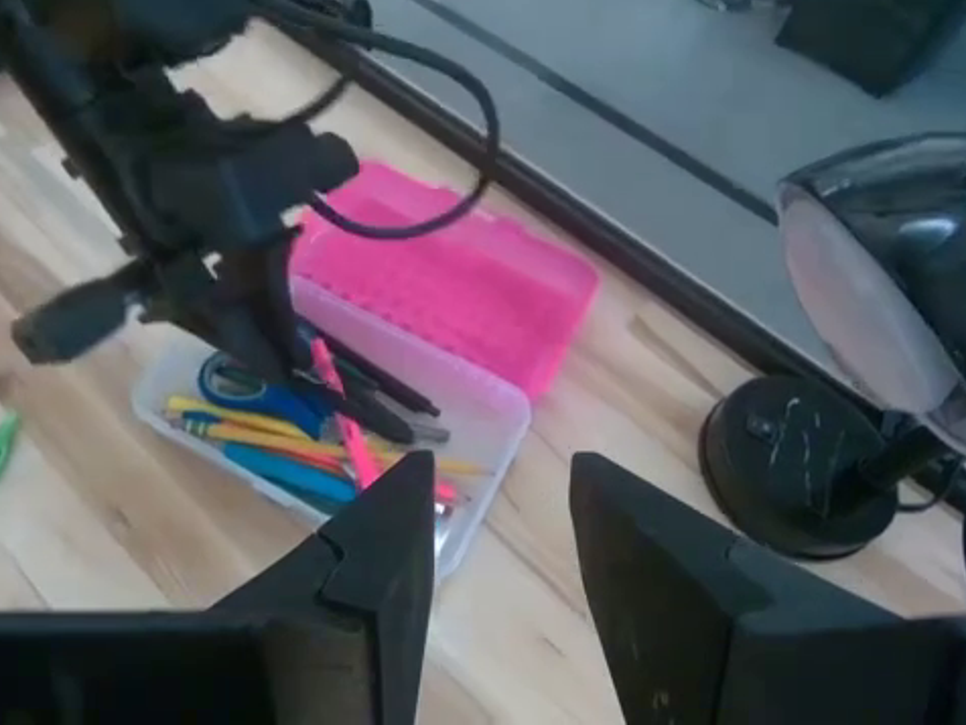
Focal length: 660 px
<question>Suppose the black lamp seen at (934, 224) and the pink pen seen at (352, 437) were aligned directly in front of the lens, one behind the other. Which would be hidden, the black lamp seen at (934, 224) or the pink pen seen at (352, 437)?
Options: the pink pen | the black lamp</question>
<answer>the pink pen</answer>
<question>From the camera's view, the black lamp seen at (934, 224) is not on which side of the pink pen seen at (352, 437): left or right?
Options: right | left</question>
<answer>left</answer>
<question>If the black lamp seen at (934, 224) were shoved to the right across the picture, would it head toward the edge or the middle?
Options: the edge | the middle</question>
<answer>the edge</answer>
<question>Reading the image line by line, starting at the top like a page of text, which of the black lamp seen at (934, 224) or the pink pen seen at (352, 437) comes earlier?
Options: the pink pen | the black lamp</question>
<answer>the black lamp</answer>
